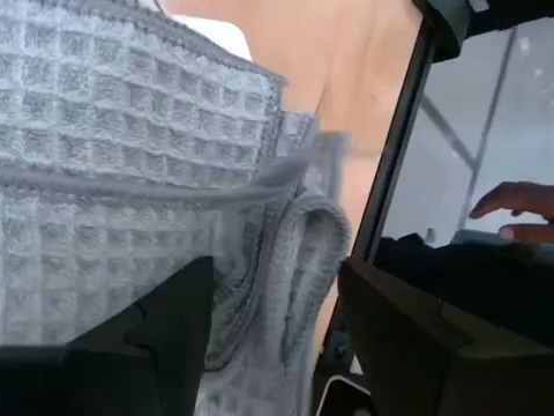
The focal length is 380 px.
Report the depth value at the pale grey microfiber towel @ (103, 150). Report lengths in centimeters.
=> 8.7 centimeters
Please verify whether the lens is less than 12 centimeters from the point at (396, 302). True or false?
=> true
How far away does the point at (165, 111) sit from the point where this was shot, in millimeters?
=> 98 millimeters
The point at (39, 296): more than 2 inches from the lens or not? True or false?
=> true
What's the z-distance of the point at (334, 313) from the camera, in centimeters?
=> 19.9 centimeters
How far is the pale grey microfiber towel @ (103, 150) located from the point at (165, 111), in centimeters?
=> 2.0 centimeters
